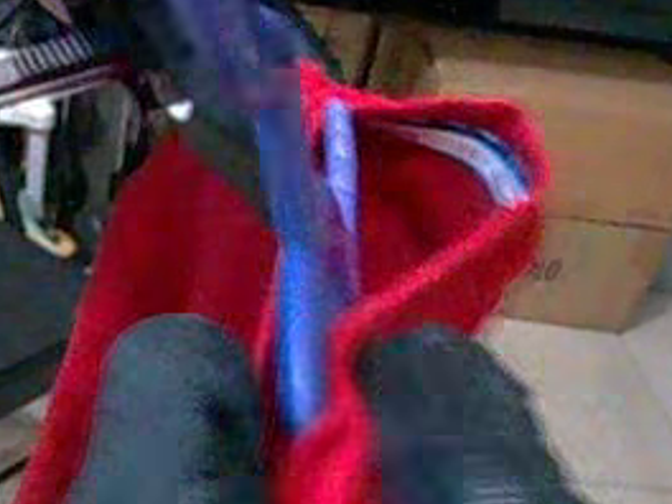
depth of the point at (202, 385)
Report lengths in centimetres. 7.7
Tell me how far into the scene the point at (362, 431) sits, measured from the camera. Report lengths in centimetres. 8.2
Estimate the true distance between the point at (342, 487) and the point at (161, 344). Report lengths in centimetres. 1.8
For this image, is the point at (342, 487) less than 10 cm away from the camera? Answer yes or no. Yes.
